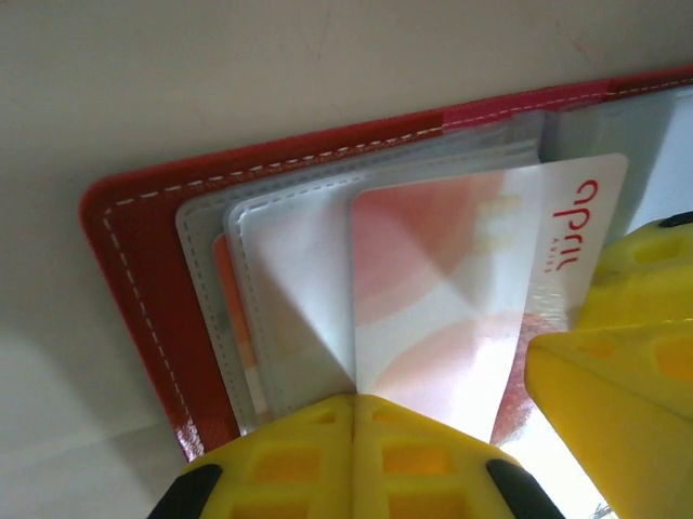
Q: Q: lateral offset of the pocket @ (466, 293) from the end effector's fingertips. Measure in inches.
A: right: 0.9 inches
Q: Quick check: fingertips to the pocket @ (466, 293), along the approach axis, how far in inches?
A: about 0.2 inches
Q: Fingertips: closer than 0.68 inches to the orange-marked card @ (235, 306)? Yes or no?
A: no
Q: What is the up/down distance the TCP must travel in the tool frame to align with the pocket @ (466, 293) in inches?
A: up: 1.1 inches
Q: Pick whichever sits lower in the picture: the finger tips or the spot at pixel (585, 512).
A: the spot at pixel (585, 512)
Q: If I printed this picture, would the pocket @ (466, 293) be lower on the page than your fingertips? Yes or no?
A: no
